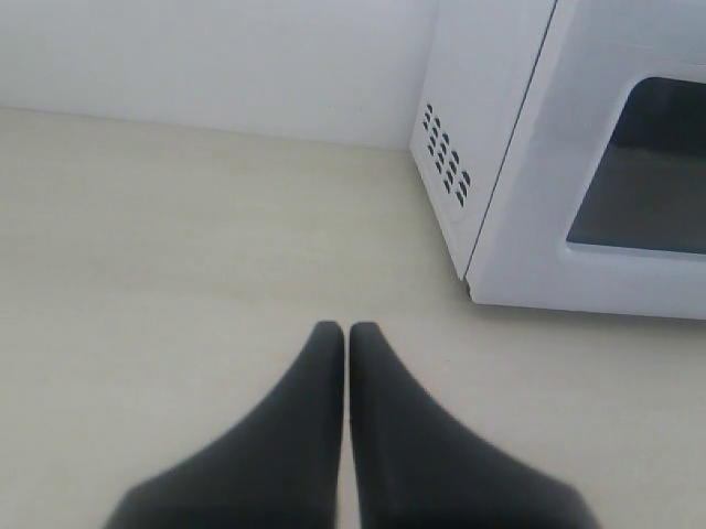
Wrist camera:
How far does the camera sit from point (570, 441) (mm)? 343 millimeters.
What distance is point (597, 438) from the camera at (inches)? 13.7 inches.
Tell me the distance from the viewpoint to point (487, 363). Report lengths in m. 0.391 meters.
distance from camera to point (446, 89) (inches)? 20.9 inches.
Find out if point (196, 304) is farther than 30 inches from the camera No.
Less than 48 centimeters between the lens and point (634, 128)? Yes.
